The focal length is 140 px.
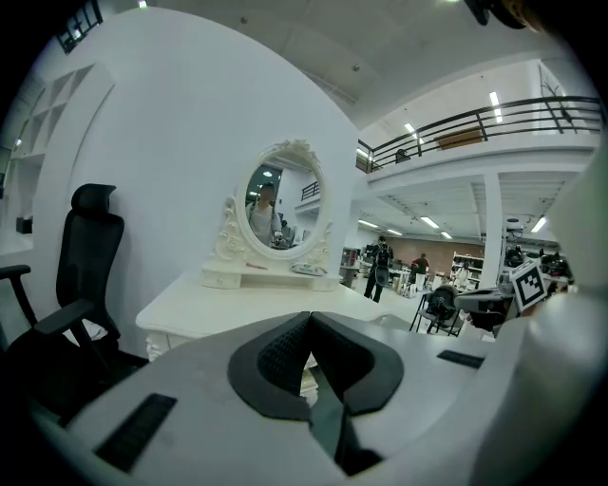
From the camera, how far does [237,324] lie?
0.36m

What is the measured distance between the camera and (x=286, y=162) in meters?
0.75

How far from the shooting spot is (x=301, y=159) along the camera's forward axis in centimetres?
77.3

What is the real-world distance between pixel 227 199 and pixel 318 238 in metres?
0.54

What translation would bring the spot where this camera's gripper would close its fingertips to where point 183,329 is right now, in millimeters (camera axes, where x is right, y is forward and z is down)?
(-322, 156, 167)

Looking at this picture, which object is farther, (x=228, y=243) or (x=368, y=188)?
(x=368, y=188)

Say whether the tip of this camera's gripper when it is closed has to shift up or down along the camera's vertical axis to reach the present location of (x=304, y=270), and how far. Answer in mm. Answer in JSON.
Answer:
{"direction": "down", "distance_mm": 79}

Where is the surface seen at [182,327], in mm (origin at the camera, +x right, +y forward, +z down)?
(-320, 269, 218)

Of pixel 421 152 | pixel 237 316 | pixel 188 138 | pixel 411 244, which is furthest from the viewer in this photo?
pixel 411 244

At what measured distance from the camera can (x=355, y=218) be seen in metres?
4.44

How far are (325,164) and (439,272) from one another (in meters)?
6.71

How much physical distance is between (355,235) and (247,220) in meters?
4.29

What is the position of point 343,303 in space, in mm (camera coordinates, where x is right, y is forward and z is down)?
(178, 663, 293)

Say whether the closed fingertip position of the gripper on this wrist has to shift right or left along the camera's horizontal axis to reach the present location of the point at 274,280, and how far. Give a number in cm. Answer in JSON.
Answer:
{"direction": "left", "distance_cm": 17.1}

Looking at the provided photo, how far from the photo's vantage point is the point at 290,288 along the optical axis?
0.74 meters

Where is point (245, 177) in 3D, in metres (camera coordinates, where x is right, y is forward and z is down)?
(-0.308, 0.651, -0.331)

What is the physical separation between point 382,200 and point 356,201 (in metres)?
0.86

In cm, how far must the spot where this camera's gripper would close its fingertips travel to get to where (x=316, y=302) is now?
56.2

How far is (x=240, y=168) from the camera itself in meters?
0.64

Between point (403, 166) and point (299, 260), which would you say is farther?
point (403, 166)

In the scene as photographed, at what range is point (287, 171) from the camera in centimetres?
76.3

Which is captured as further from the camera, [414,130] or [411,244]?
[411,244]

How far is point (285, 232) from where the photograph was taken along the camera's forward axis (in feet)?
2.60

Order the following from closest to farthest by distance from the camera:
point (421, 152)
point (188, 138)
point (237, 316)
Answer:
point (237, 316) → point (188, 138) → point (421, 152)

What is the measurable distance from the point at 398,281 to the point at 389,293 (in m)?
1.00

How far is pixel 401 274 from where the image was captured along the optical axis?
470.1 centimetres

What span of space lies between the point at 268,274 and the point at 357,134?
1258mm
